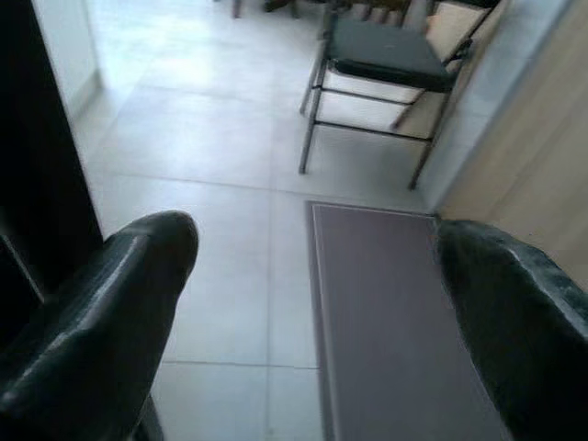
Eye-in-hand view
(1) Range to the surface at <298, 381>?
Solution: 32.1 in
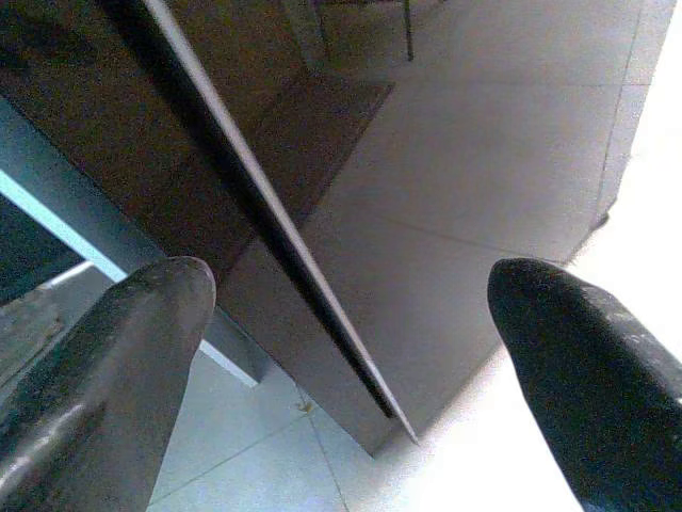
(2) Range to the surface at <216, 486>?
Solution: 33.5 in
